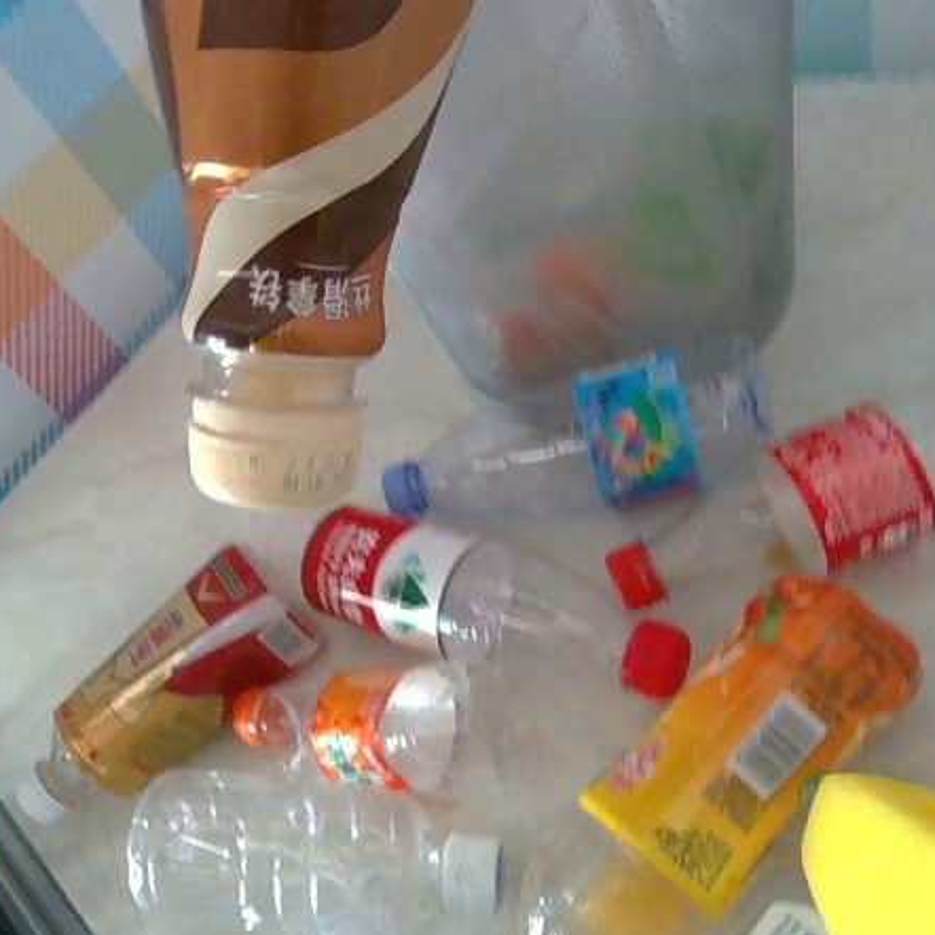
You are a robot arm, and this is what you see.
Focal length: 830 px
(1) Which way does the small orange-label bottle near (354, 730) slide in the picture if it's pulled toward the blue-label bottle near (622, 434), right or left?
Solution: Right
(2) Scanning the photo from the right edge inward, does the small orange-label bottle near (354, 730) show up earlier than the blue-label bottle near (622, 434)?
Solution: No
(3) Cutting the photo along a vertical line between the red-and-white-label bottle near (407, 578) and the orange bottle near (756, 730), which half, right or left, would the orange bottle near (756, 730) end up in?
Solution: Right
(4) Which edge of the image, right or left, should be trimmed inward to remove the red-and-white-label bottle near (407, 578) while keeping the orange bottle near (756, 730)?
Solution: Left
